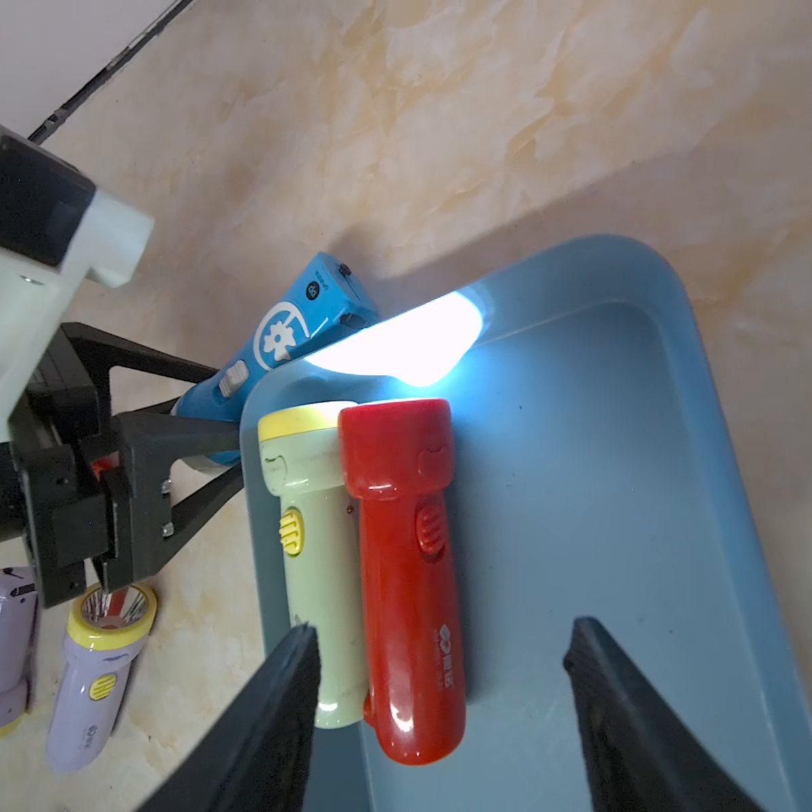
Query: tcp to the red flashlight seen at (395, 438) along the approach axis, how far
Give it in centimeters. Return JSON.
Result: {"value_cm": 8.1}
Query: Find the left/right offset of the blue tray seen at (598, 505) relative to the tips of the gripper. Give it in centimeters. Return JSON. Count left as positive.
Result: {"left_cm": -5.7}
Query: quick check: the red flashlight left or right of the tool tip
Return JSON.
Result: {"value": "left"}
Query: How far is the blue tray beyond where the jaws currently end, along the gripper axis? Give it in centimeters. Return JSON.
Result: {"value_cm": 7.3}
